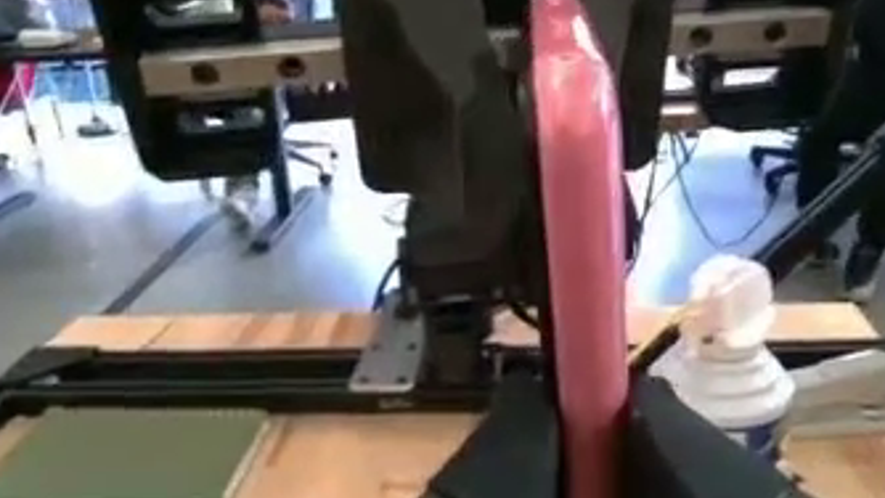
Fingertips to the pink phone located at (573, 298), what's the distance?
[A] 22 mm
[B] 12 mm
A
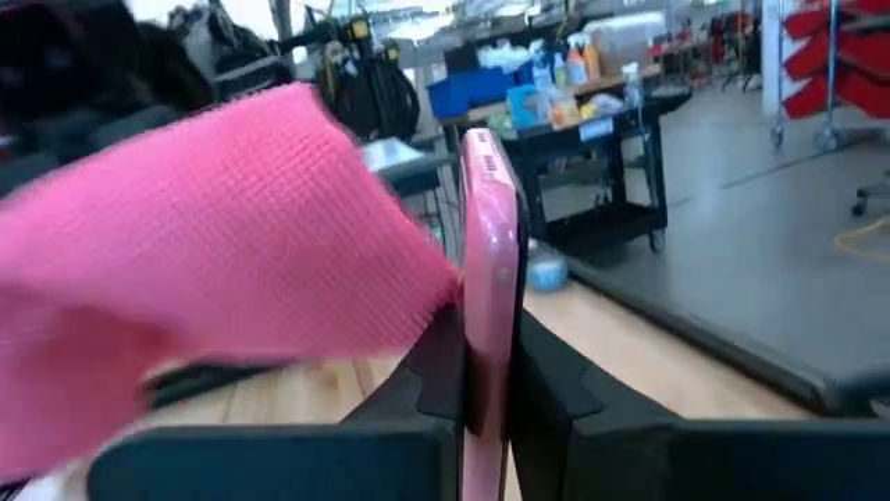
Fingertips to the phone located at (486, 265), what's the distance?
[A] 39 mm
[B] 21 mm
A
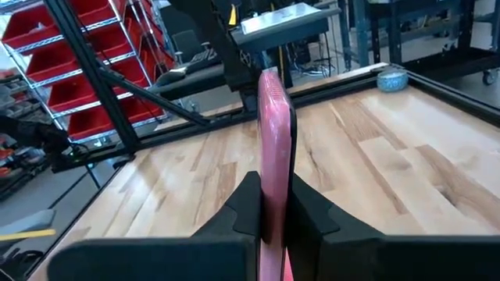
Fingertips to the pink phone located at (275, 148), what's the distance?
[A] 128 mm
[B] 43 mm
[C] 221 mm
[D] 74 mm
B
